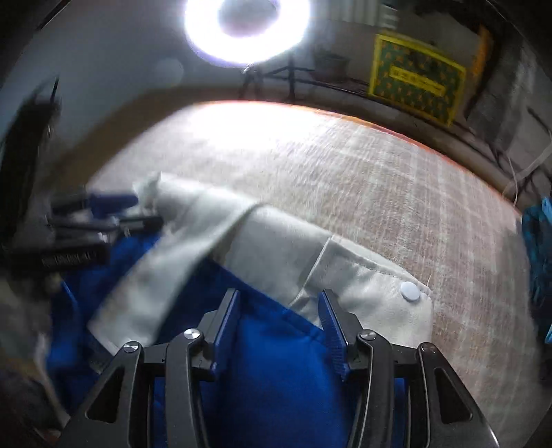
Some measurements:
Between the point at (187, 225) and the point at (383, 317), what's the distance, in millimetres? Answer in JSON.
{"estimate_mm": 132}

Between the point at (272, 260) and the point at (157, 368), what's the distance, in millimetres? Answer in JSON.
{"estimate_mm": 80}

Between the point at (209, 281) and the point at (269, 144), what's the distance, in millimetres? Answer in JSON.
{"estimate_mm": 205}

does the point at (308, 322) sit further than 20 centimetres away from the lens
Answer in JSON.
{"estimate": false}

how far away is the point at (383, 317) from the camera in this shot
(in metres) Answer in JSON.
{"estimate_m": 0.10}

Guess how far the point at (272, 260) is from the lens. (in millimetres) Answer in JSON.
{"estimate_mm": 117}

